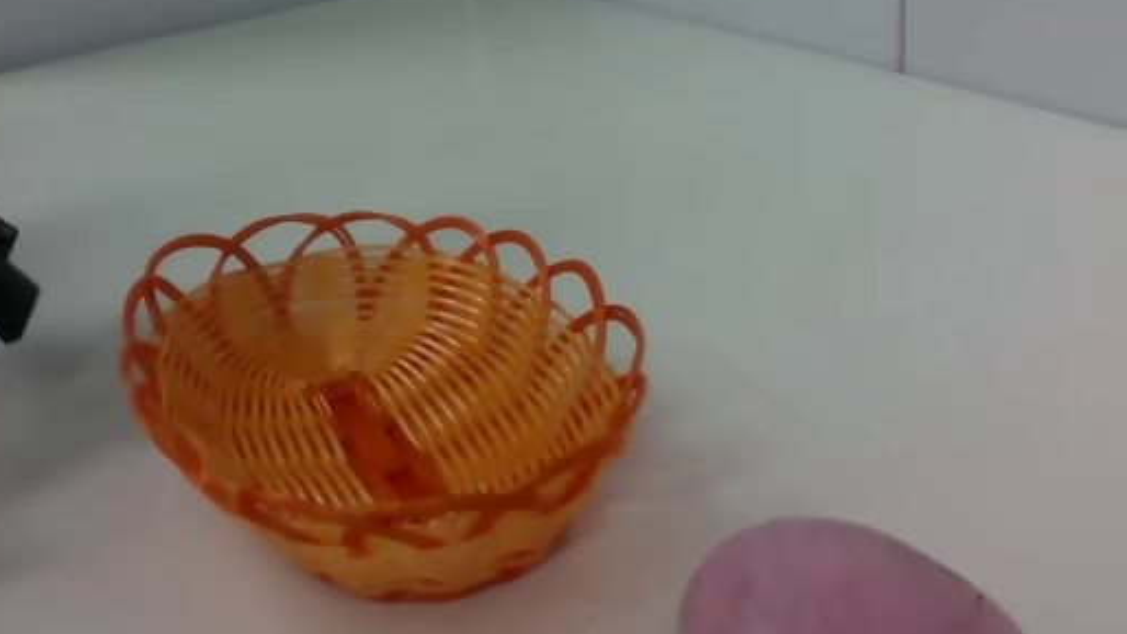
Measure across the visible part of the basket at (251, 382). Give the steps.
Actual span ~ 12.0 cm
Opposite edges: (129, 387), (630, 423)
Span in pixels = sqrt((630 - 129)**2 + (423 - 387)**2) = 502 px
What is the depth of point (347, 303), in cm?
40.6
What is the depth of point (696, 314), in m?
0.417
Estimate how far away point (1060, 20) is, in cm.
53.0
